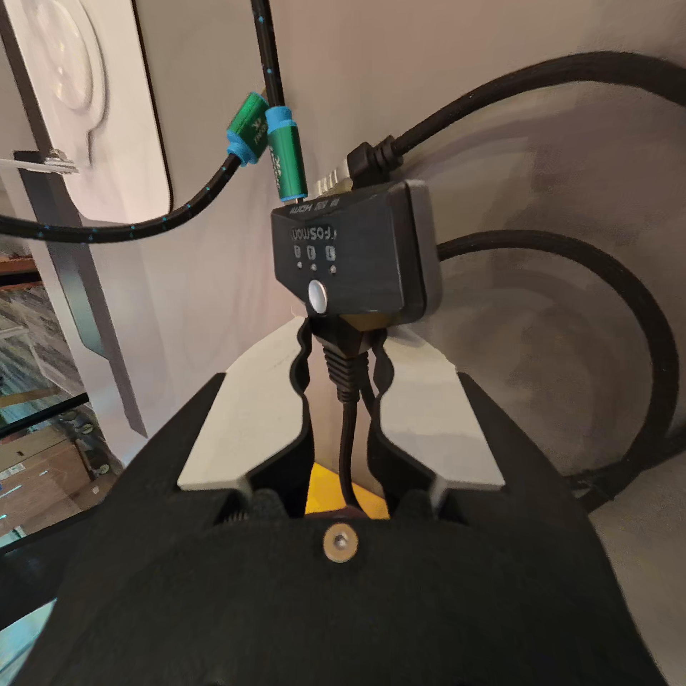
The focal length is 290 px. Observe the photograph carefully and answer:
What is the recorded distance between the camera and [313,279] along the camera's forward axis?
11.6 centimetres

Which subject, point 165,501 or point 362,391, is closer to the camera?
point 165,501

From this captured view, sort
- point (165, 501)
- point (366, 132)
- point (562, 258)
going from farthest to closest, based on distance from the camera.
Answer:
point (366, 132) > point (562, 258) > point (165, 501)

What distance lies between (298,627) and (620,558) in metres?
0.215

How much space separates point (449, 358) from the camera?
16.7 centimetres

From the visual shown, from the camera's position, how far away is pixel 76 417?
10.288ft

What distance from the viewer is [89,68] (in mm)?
211

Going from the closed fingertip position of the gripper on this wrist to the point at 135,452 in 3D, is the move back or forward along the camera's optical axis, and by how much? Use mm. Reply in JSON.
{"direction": "forward", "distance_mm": 375}

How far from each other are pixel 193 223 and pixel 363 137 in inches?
6.12

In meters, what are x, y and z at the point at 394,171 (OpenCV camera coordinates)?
(0.026, -0.087, 0.146)

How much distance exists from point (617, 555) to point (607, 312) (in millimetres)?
141

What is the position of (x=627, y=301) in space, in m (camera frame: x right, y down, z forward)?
(0.108, -0.016, 0.109)

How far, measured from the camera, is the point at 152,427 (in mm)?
433

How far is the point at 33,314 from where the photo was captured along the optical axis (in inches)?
106.01

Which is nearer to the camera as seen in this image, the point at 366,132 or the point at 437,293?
the point at 437,293

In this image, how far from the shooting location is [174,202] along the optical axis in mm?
232

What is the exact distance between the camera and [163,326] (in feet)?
1.018

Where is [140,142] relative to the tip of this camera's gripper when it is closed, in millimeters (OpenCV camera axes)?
(-155, -143, 78)

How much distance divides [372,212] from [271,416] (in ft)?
0.210

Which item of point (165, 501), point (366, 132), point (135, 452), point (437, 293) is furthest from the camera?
point (135, 452)

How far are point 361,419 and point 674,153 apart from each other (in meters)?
0.199

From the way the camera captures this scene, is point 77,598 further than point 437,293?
No

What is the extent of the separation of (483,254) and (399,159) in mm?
59

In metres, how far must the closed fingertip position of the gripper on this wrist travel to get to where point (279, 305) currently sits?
0.091

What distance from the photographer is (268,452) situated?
68 millimetres

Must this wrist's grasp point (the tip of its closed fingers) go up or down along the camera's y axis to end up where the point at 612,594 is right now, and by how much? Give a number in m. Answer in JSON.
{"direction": "down", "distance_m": 0.051}

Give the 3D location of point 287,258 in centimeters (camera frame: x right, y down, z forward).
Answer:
(-2.5, -3.7, 12.8)
